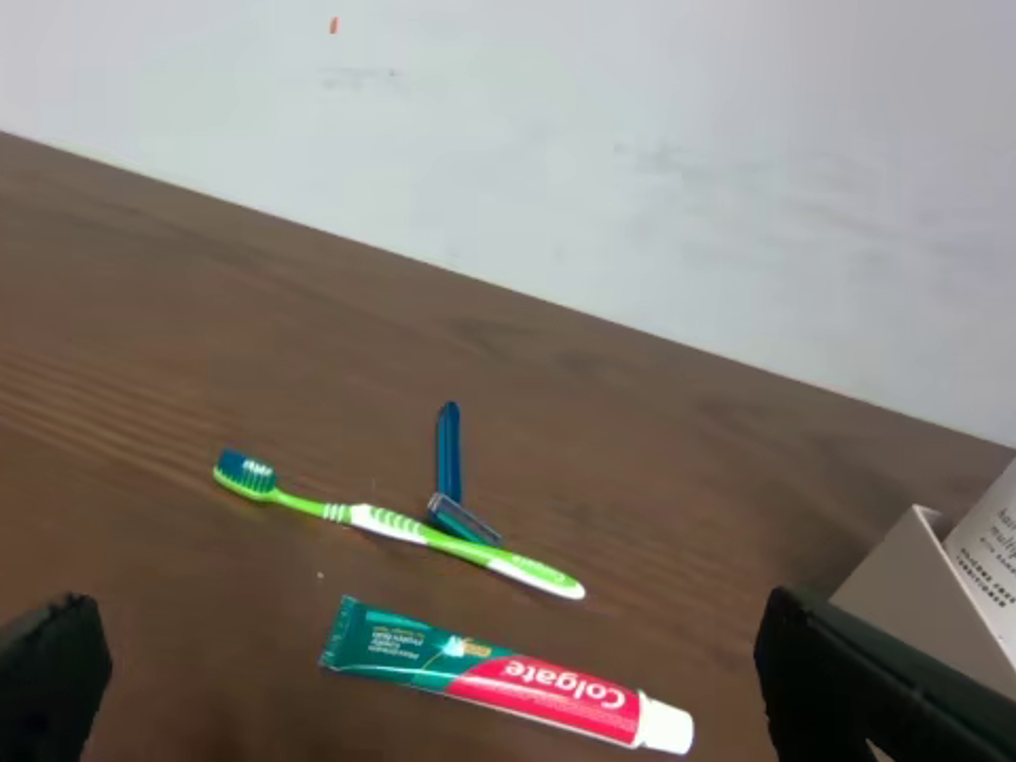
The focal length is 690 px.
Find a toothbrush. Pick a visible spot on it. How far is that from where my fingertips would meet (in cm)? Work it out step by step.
Where the fingertips would meet: at (408, 626), depth ~ 9.5 cm
Toothbrush: at (244, 475), depth ~ 32.9 cm
Ahead = object depth - fingertip depth = 32.9 - 9.5 = 23.4 cm
Right of the fingertips ~ -8.1 cm
Down from the fingertips ~ 1.0 cm
Total distance = sqrt(ahead**2 + right**2 + down**2) = sqrt(23.4**2 + (-8.1)**2 + 1.0**2) = 24.8 cm
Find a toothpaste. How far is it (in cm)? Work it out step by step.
Position in the image: (384, 646)
Edge pixels: (503, 709), (520, 655)
Apparent span = sqrt((520 - 503)**2 + (709 - 655)**2) = 57 px
True span ~ 2.1 cm
Distance = focal length * true span / apparent span = 690 * 2.1 / 57 = 25.4 cm
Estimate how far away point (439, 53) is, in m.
0.532
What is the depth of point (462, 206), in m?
0.587
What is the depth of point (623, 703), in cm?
26.1
